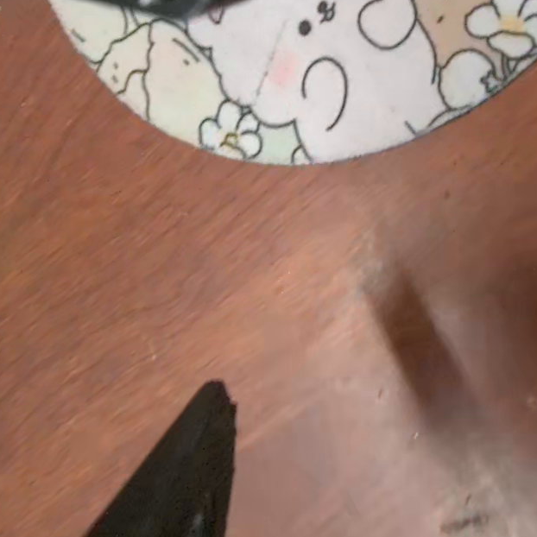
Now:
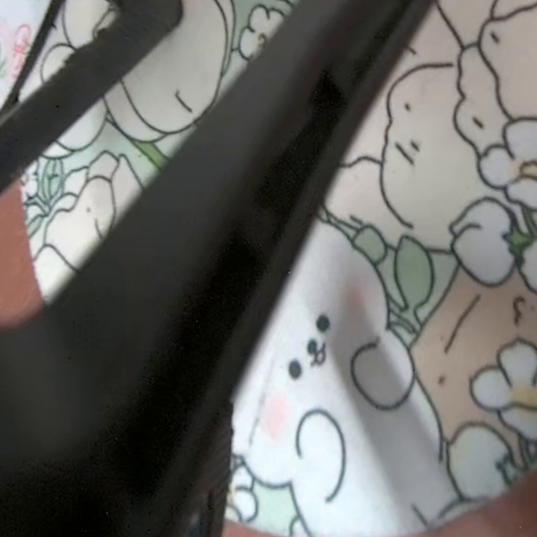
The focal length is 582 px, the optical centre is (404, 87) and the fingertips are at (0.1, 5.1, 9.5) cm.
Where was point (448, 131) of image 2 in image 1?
out of view
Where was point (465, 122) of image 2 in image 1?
out of view
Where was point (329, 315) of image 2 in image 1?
out of view
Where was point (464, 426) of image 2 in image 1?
[457, 53]
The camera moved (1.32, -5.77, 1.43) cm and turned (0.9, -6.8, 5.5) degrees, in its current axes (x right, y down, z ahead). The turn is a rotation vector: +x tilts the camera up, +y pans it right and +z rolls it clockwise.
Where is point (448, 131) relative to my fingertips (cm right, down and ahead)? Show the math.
In image 1: out of view, so can't triangulate
Estimated depth ≈ 10.1 cm
Right of the camera = (x − centre x) × depth / focal length = (448 − 404) × 10.1 / 582 = 0.8 cm
Down from the camera = (y − centre y) × depth / focal length = (131 − 87) × 10.1 / 582 = 0.8 cm
From the fingertips = (right, down, depth) − fingertips = (0.8, 0.8, 10.1) − (0.1, 5.1, 9.5) = (0.7, -4.3, 0.6) cm
If I closed now, would that point be between the fingertips? no
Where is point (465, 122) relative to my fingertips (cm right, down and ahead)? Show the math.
In image 1: out of view, so can't triangulate
Estimated depth ≈ 10.0 cm
Right of the camera = (x − centre x) × depth / focal length = (465 − 404) × 10.0 / 582 = 1.0 cm
Down from the camera = (y − centre y) × depth / focal length = (122 − 87) × 10.0 / 582 = 0.6 cm
From the fingertips = (right, down, depth) − fingertips = (1.0, 0.6, 10.0) − (0.1, 5.1, 9.5) = (0.9, -4.5, 0.5) cm
If I closed now, would that point be between the fingertips? no
